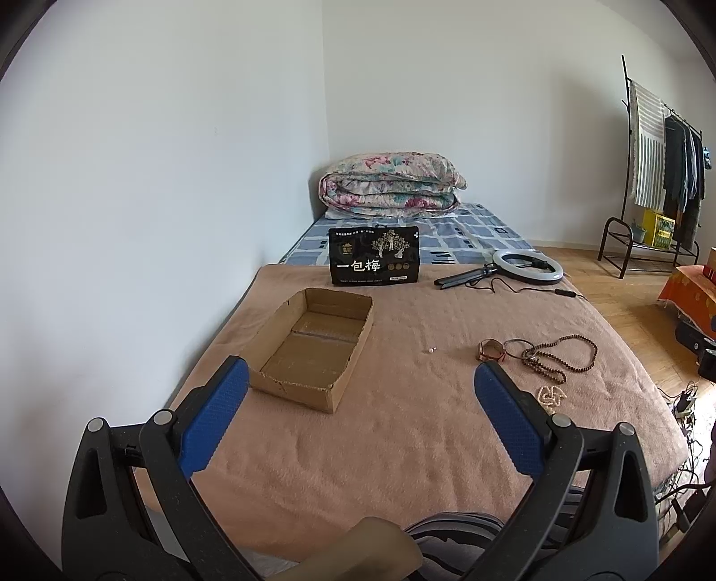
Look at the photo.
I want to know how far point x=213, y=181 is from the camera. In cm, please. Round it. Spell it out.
Fifty-four centimetres.
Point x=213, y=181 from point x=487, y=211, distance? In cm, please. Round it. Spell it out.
One hundred forty-six centimetres.
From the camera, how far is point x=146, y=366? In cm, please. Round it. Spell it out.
Thirty-five centimetres.
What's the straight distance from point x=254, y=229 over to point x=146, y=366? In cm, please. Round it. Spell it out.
Fifty-two centimetres.
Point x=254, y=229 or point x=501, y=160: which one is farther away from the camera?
Point x=501, y=160.
